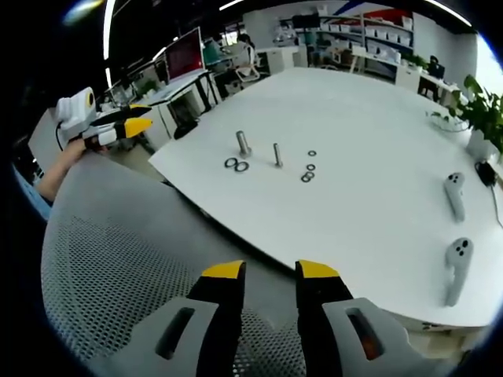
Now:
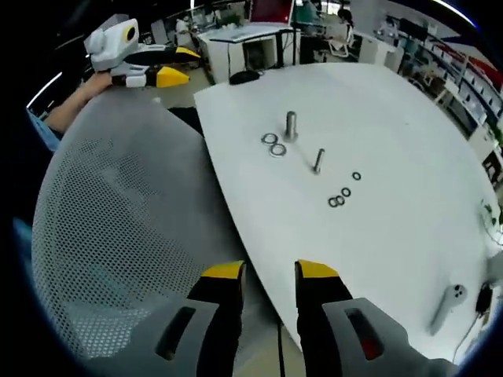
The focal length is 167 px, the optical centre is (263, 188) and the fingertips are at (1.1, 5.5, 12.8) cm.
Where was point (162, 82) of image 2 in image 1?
[130, 131]
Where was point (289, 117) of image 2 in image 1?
[239, 136]
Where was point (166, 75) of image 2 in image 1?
[131, 123]
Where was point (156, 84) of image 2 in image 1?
[126, 134]
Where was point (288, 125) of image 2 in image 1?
[240, 144]
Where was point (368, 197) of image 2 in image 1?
[331, 164]
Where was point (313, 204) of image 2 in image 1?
[288, 190]
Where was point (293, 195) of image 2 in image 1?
[271, 190]
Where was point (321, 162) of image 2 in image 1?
[280, 155]
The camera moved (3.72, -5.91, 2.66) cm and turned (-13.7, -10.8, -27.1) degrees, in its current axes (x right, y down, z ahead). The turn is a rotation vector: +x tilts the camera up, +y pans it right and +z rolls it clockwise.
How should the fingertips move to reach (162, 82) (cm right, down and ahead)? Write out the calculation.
In image 1: (130, 131)
Lens distortion: noticeable, but triangulation still works here
Without the rotation = (130, 131) rotated by (13.7, 10.8, 27.1) degrees = (208, 40)
Shift in x = 208 - 162 = 46 px
Pixels from centre = 208 - 263 = -55 px
Depth = (focal length * move right - pixels from centre * move ahead) / shift = (167 * 3.72 - (-55) * 2.66) / 46 = (621.24 - (-146.3)) / 46 = 767.54 / 46 = 16.7 cm
Right of the camera ~ -14.3 cm
Down from the camera ~ -15.1 cm
Offset = (right, down, depth) - fingertips = (-14.3, -15.1, 16.7) - (1.1, 5.5, 12.8) = (-15.4, -20.6, 3.9) cm
If I closed now, would that point be between the fingertips? no
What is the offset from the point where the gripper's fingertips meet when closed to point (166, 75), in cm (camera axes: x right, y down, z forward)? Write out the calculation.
In image 1: (131, 123)
Lens distortion: noticeable, but triangulation still works here
Without the rotation = (131, 123) rotated by (13.7, 10.8, 27.1) degrees = (212, 31)
Shift in x = 212 - 166 = 46 px
Pixels from centre = 212 - 263 = -51 px
Depth = (focal length * move right - pixels from centre * move ahead) / shift = (167 * 3.72 - (-51) * 2.66) / 46 = (621.24 - (-135.66)) / 46 = 756.9 / 46 = 16.5 cm
Right of the camera ~ -13.8 cm
Down from the camera ~ -16.2 cm
Offset = (right, down, depth) - fingertips = (-13.8, -16.2, 16.5) - (1.1, 5.5, 12.8) = (-14.9, -21.7, 3.7) cm
If I closed now, would that point be between the fingertips? no
